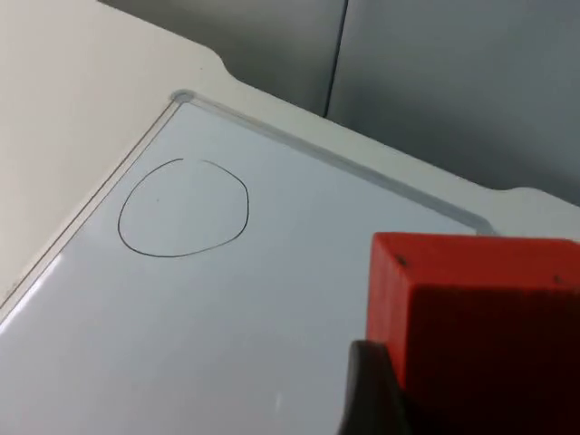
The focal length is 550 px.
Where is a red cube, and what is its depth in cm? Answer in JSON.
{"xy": [480, 327], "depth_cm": 9.5}
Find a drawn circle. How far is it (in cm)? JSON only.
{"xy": [182, 208], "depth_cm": 57.6}
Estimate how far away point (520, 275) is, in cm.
10.0
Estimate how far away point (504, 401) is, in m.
0.098
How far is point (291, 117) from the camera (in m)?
0.658
